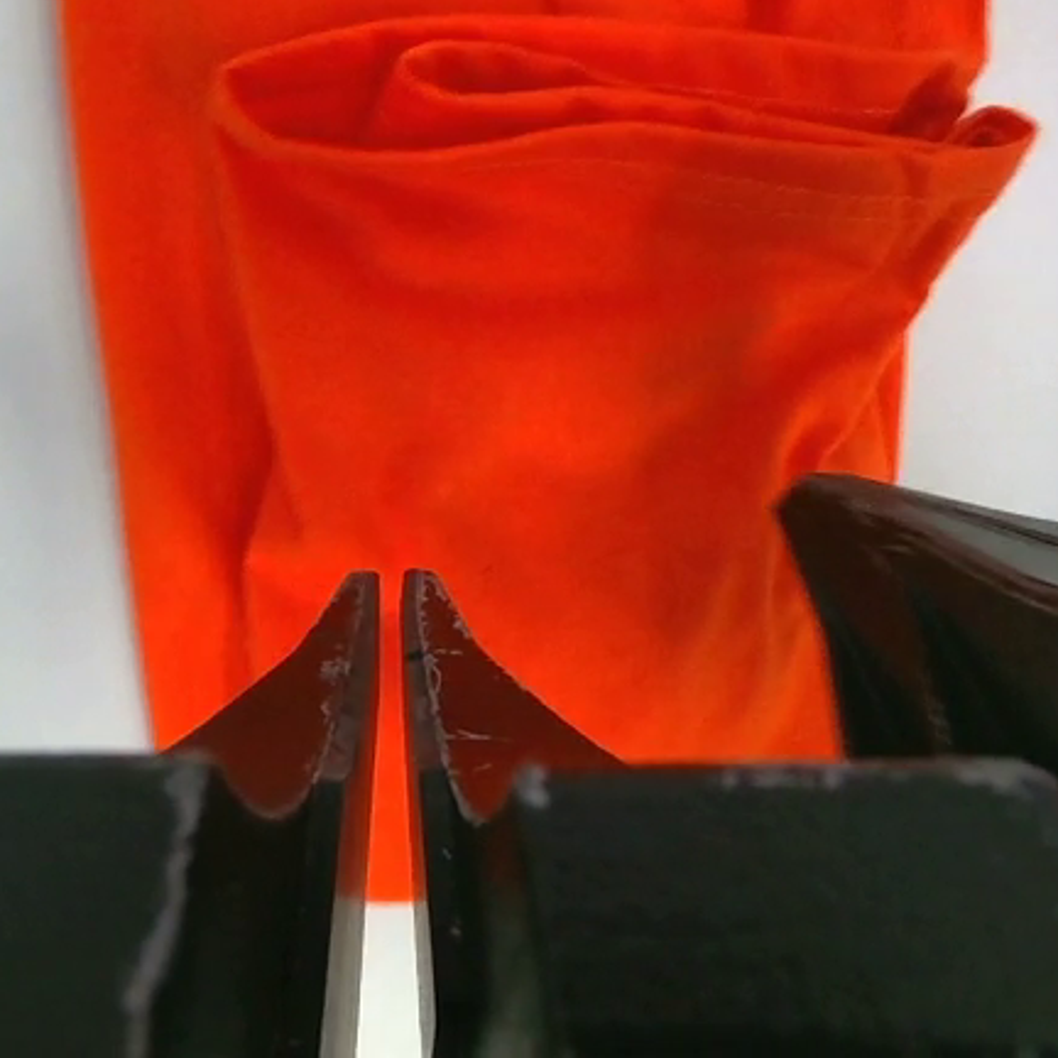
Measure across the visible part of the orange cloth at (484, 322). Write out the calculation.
Actual span: about 18.0 cm
Opposite edges: (99, 322), (907, 322)
Span in the image = 907 - 99 = 808 px
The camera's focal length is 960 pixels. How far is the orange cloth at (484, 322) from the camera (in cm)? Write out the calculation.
Depth = focal length * actual span / span in the image = 960 * 18.0 / 808 = 21.4 cm
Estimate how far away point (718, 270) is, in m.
0.209
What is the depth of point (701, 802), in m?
0.034
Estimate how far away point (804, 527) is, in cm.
19.4
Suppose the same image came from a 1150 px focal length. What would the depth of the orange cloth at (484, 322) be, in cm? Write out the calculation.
Depth = focal length * actual span / span in the image = 1150 * 18.0 / 808 = 25.6 cm
